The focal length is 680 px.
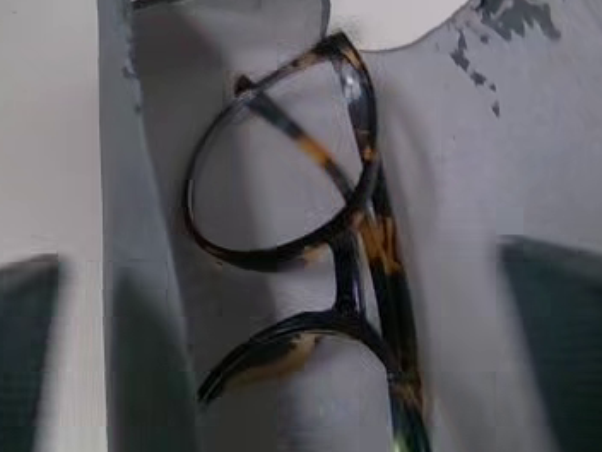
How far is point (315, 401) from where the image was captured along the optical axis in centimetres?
13.7

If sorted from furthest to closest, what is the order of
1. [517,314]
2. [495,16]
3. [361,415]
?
[495,16]
[361,415]
[517,314]

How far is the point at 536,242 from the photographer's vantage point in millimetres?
150

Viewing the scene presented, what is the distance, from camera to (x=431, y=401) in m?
0.141

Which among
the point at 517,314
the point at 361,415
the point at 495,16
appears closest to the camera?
the point at 517,314

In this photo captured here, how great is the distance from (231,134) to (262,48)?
0.028 meters

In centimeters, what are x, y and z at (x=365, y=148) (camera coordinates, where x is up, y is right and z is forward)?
(1.9, 1.5, 16.7)

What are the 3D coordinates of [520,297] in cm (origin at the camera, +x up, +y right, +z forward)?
(-1.0, 3.1, 10.1)

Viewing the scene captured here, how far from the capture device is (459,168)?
0.164 meters

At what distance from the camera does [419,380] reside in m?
0.143

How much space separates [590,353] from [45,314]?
0.067 meters

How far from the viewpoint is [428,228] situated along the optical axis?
6.23 inches

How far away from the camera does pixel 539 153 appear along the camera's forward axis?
0.163 metres

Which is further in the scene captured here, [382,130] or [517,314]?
[382,130]

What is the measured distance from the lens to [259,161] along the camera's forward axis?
0.163 meters

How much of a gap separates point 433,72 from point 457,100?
10mm

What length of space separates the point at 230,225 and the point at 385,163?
4.0 centimetres

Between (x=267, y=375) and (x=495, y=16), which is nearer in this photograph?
(x=267, y=375)

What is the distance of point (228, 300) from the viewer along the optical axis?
0.486 feet

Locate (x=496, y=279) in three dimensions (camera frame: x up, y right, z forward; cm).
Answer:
(-1.1, 4.0, 14.6)

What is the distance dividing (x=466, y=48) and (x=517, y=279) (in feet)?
0.314

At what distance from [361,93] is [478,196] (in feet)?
0.126
